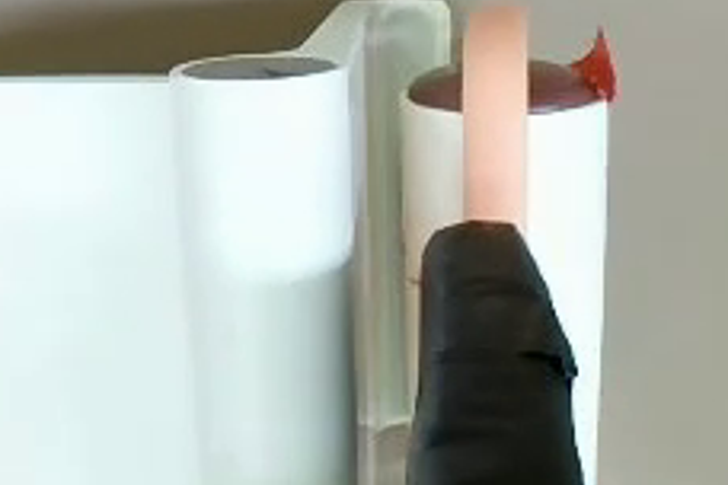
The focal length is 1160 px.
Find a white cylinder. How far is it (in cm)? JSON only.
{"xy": [260, 126], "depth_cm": 15.6}
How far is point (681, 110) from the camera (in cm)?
33.0
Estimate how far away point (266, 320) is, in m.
0.167
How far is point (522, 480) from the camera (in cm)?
11.1
